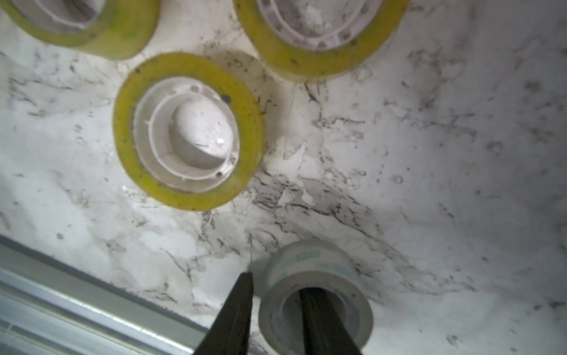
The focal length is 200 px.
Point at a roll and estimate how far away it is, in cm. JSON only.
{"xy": [187, 123], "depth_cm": 8.2}
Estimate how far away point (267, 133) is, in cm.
8.1
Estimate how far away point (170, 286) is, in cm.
10.4
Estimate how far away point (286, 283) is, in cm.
7.7
